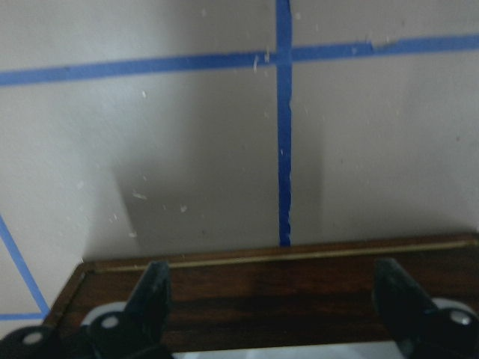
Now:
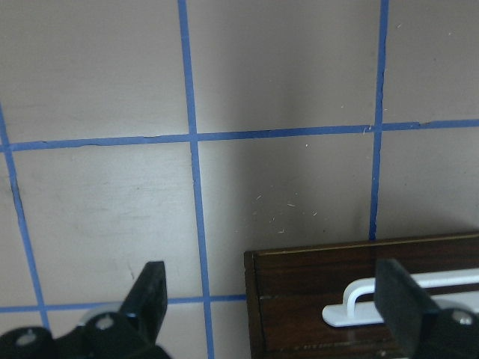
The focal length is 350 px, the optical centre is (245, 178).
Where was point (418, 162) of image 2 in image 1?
[367, 122]
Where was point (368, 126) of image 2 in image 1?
[263, 54]
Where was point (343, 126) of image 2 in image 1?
[212, 55]
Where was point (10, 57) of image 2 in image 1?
out of view
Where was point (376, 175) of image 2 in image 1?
[286, 146]
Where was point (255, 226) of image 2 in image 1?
[89, 228]
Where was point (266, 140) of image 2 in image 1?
[64, 87]
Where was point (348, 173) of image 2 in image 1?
[232, 143]
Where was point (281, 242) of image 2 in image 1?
[138, 248]
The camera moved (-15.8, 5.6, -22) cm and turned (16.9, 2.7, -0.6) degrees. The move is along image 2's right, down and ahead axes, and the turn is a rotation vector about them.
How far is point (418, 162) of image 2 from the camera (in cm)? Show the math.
In image 1: (367, 122)
Lens distortion: small
With the camera's turn undone = (367, 122) rotated by (-16.9, -2.7, 0.6) degrees = (348, 227)
Disparity in x = 348 − 418 = -70 px
Pixels from centre = 348 − 245 = 103 px
Depth = (focal length × move right − pixels from centre × move ahead) ÷ disparity = (350 × (-15.8) − 103 × (-22)) ÷ (-70) = (-5530 − (-2266)) ÷ (-70) = -3264 ÷ (-70) = 46.6 cm
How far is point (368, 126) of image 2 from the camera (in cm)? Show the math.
In image 1: (263, 54)
Lens distortion: small
With the camera's turn undone = (263, 54) rotated by (-16.9, -2.7, 0.6) degrees = (247, 162)
Disparity in x = 247 − 368 = -121 px
Pixels from centre = 247 − 245 = 2 px
Depth = (focal length × move right − pixels from centre × move ahead) ÷ disparity = (350 × (-15.8) − 2 × (-22)) ÷ (-121) = (-5530 − (-44)) ÷ (-121) = -5486 ÷ (-121) = 45.3 cm
